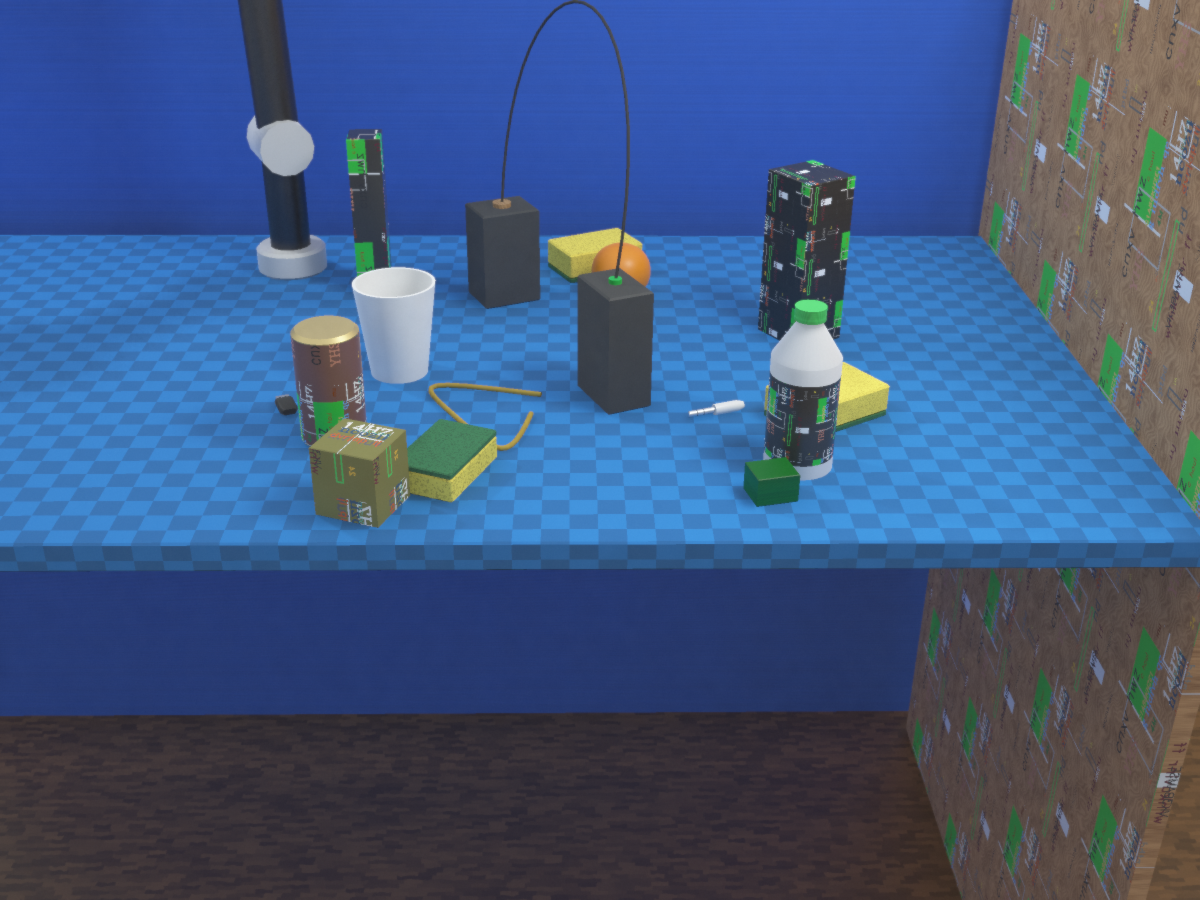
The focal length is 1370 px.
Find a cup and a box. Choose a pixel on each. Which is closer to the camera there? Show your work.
Cup: at (396, 321), depth ≈ 145.9 cm
Box: at (360, 472), depth ≈ 121.7 cm
Depths: 121.7 < 145.9
Answer: box
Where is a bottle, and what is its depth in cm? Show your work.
Position in the image: (804, 394)
Opposite edges: (796, 469), (812, 300)
Size in pixels = √((812 - 796)² + (469 - 300)²) = 170 px
Real size ≈ 16.3 cm
Distance from the camera = focal length · real size / size in pixels = 1370 · 16.3 / 170 = 131.4 cm
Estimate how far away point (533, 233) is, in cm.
167.2
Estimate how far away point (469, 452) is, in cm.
130.3
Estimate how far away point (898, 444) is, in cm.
139.0
